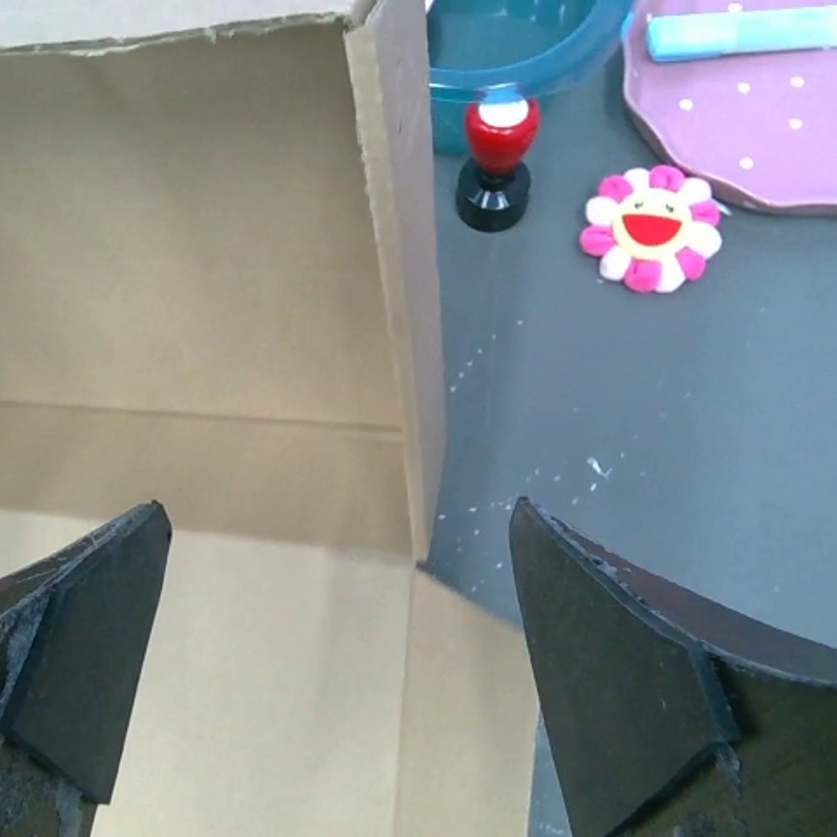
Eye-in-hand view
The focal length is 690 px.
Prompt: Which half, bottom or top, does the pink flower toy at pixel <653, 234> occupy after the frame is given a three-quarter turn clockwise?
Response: top

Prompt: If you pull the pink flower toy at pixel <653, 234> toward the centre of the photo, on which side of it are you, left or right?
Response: left

